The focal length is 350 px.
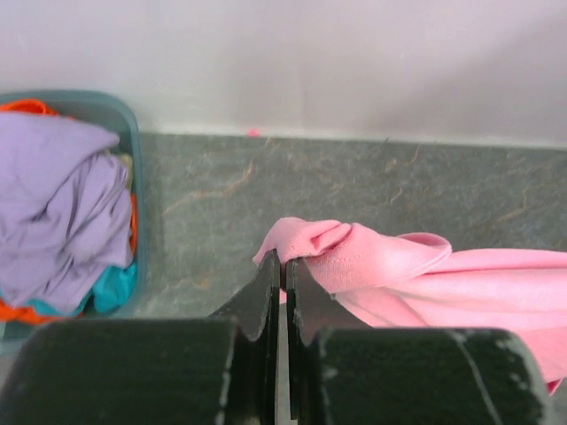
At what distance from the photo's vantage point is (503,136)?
0.728 meters

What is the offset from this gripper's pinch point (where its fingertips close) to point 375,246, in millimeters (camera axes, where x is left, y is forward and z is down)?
(-44, 19, -3)

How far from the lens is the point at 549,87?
588 mm

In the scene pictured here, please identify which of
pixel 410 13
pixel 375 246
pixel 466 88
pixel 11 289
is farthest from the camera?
pixel 466 88

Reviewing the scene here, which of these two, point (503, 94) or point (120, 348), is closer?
point (120, 348)

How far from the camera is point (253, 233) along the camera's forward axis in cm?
57.1

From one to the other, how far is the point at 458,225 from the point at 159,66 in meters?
0.574

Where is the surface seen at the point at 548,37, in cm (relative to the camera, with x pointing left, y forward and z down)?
(-36.9, 48.7, -25.0)

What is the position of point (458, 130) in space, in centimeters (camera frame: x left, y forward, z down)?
(-34.3, 69.5, -16.8)

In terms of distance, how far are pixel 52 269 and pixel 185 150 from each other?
0.923ft

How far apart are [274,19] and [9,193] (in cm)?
38.2

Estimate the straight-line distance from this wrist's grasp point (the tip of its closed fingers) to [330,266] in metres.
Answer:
0.023

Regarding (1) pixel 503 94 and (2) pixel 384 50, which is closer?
(2) pixel 384 50

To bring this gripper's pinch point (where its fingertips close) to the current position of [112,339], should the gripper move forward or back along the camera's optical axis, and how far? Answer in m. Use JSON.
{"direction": "back", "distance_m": 0.116}

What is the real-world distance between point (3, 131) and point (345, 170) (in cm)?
51.3

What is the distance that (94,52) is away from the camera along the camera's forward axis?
0.458 meters

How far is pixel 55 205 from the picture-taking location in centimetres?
40.7

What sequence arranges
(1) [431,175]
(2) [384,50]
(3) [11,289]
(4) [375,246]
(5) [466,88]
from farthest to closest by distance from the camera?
1. (1) [431,175]
2. (5) [466,88]
3. (2) [384,50]
4. (3) [11,289]
5. (4) [375,246]

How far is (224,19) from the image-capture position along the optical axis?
42.6 cm

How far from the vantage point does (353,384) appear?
3.0 centimetres

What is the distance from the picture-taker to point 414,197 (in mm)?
651

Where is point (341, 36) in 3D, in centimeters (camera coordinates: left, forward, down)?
(-7.1, 46.3, -23.8)

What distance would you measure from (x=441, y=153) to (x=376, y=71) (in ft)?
0.865

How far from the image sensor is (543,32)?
47.8 centimetres

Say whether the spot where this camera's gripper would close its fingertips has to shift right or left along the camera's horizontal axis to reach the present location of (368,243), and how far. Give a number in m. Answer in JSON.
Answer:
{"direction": "right", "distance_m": 0.041}

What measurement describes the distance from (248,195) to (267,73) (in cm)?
19.7
